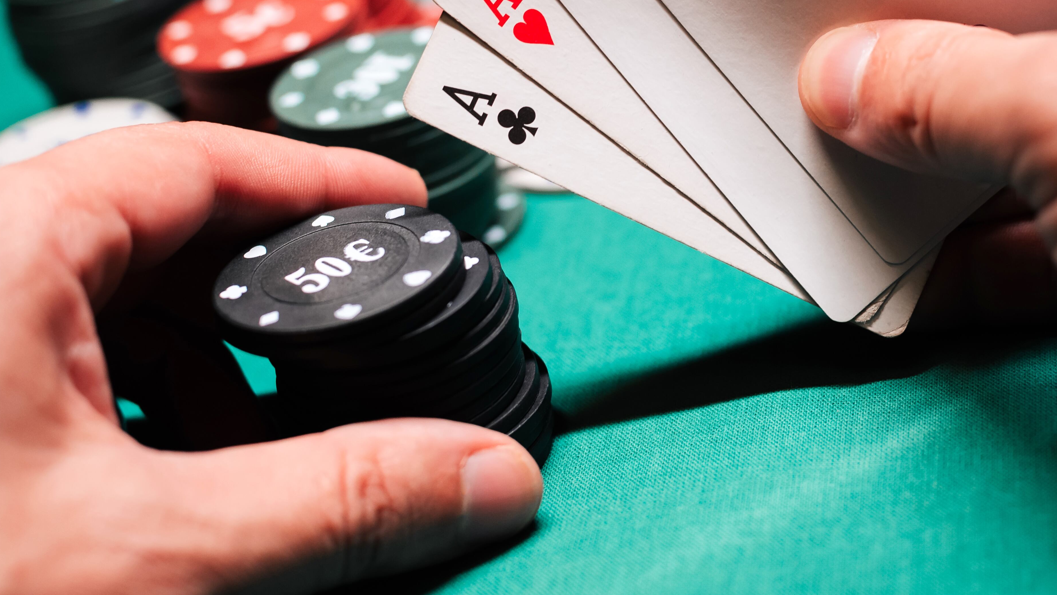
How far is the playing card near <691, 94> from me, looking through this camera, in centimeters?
19 cm

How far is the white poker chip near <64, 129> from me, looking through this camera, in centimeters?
29 cm

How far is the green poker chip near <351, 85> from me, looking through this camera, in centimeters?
25 cm

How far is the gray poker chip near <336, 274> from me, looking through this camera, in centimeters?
18 cm

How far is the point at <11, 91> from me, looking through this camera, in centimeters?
39 cm

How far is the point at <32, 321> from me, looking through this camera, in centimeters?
15 cm

